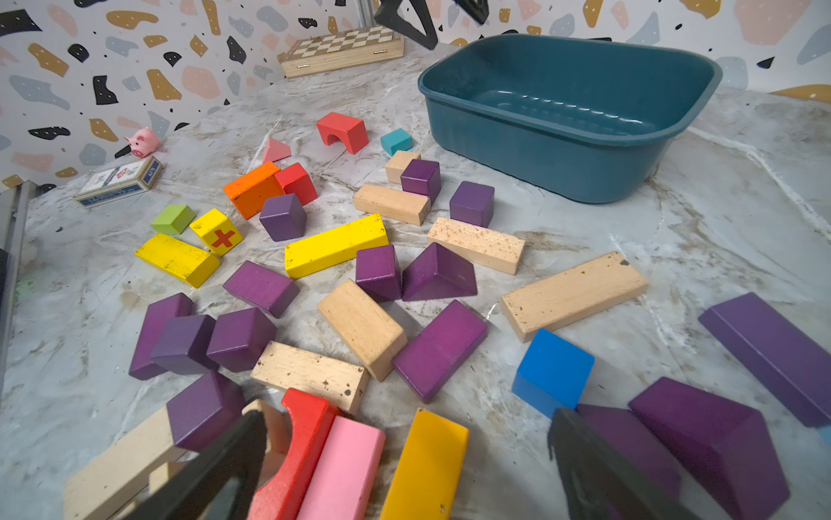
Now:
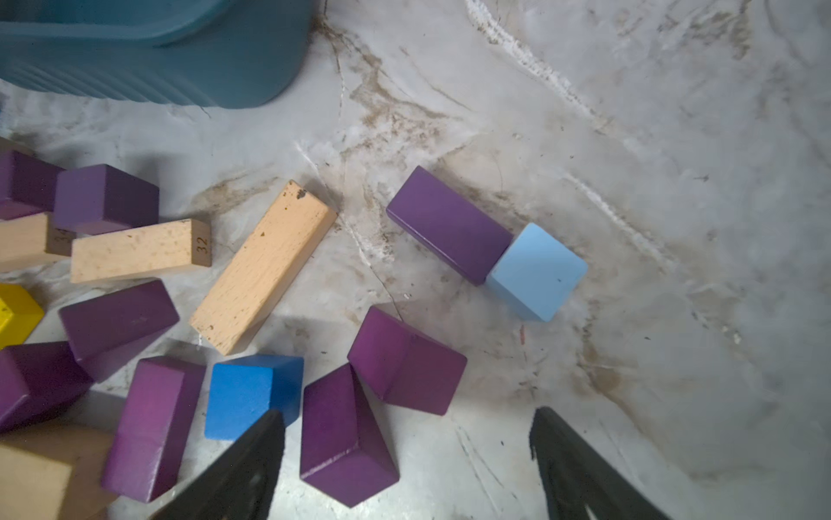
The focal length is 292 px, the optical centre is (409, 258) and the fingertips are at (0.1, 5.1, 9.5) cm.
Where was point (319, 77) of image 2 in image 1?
[640, 206]
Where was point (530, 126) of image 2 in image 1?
out of view
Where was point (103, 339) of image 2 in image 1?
[444, 272]
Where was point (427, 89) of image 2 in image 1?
[751, 250]
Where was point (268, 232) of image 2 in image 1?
[588, 273]
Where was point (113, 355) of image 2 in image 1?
[430, 288]
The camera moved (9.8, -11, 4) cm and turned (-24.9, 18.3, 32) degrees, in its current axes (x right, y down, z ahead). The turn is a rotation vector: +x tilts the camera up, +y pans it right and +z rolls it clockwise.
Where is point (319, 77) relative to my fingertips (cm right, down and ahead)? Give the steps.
In image 1: (640, 206)
Lens distortion: small
Corrected for the turn = (640, 206) rotated by (24.9, -18.3, -32) degrees = (458, -28)
Parallax in x = 458 - 319 = 139 px
Pixels from centre = 458 - 409 = 49 px
Depth = (focal length * move right - pixels from centre * move ahead) / parallax = (292 * 9.8 - 49 * 4) / 139 = (2861.6 - 196) / 139 = 2665.6 / 139 = 19.2 cm
Right of the camera ~ -5.9 cm
Down from the camera ~ -11.2 cm
From the fingertips = (right, down, depth) - fingertips = (-5.9, -11.2, 19.2) - (0.1, 5.1, 9.5) = (-6.0, -16.3, 9.7) cm
Between the fingers? no
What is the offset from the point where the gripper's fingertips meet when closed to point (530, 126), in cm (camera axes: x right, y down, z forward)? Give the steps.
In image 1: out of view, so can't triangulate
Depth by eye ~ 16.6 cm
Right of the camera ~ 6.9 cm
Down from the camera ~ -7.0 cm
From the fingertips = (right, down, depth) - fingertips = (6.9, -7.0, 16.6) - (0.1, 5.1, 9.5) = (6.8, -12.1, 7.1) cm
Between the fingers? no
